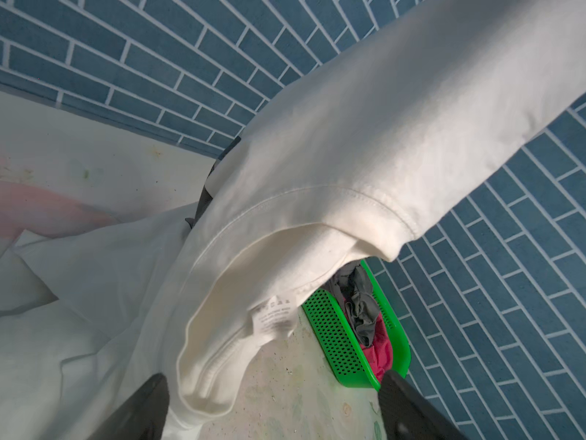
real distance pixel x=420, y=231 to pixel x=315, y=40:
544 millimetres
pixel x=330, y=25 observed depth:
535 millimetres
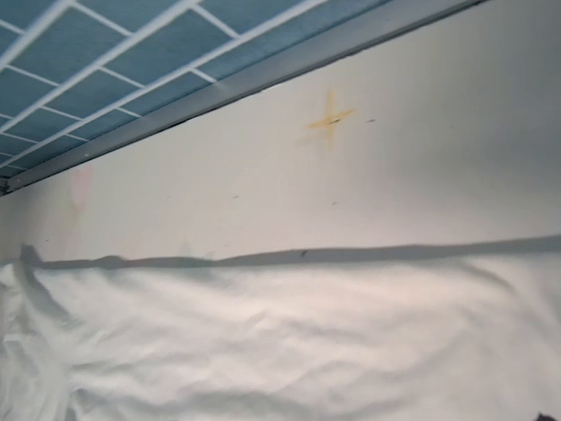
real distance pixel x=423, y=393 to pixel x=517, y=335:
49 millimetres
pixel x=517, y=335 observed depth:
125 millimetres
